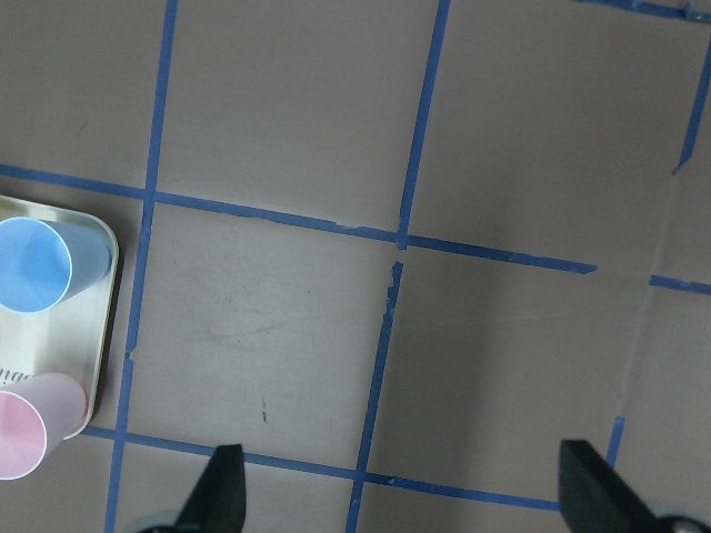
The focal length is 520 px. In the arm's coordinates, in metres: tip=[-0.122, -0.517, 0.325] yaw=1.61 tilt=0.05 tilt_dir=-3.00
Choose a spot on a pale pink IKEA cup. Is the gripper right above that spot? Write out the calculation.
Pale pink IKEA cup: pixel (42, 408)
Spot straight below the gripper: (376, 305)
Error right in the image ~ -0.286 m
Error up in the image ~ -0.073 m
Image right, in the arm's axes = (cos(yaw), sin(yaw)) = (cos(1.61), sin(1.61)) = (-0.039, 0.999)
Image up, in the arm's axes = (-sin(yaw), cos(yaw)) = (-0.999, -0.039)
Move = error right * image right + error up * image up = -0.286 * (-0.039, 0.999) + (-0.073) * (-0.999, -0.039) = (0.084, -0.283) m
Goal = tip + move = (-0.122, -0.517) + (0.084, -0.283) = (-0.038, -0.800) m
Length of the move = sqrt(0.084**2 + (-0.283)**2) = 0.295 m
Lined up (within 0.02 m)? 0.295 >= 0.02, so no
